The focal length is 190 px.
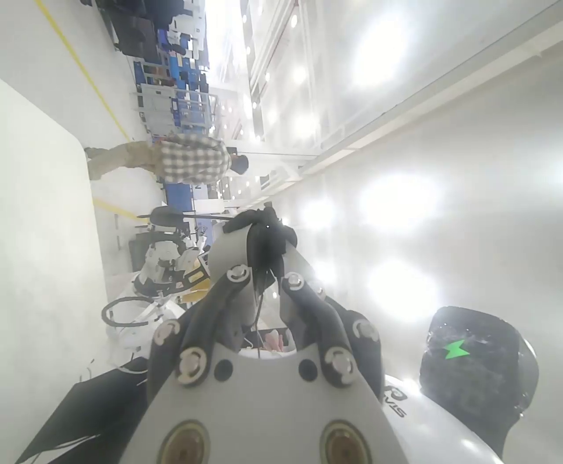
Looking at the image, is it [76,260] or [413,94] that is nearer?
[76,260]

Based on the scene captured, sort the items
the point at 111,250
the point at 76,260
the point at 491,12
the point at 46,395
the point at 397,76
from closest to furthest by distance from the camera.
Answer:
1. the point at 46,395
2. the point at 76,260
3. the point at 111,250
4. the point at 491,12
5. the point at 397,76

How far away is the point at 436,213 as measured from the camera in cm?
516.4

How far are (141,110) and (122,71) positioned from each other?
2.745ft

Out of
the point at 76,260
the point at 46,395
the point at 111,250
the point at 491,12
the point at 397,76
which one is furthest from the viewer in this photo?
the point at 397,76

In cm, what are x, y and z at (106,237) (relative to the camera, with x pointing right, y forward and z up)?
(-185.1, 220.9, -7.8)

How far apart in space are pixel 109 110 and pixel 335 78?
7.586m

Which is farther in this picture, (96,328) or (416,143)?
(416,143)

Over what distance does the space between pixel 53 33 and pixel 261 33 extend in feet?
24.549

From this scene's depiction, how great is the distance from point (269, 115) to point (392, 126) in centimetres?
493.7

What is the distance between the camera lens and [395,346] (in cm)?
624.7

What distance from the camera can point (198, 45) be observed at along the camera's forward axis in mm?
3903

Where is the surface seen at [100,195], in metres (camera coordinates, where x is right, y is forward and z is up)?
(-1.899, 2.184, 0.388)

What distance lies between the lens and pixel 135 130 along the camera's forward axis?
13.023ft

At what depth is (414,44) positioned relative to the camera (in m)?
5.035

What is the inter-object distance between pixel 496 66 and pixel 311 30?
608.5 centimetres

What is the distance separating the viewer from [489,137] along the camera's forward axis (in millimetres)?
4251

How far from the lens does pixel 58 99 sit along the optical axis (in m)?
1.638

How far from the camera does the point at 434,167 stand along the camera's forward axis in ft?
16.960

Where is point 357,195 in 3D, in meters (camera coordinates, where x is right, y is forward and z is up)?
(3.290, 7.441, 1.341)

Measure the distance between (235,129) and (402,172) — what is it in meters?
6.151

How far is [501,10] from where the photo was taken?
3757 mm

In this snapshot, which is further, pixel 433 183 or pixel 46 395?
pixel 433 183
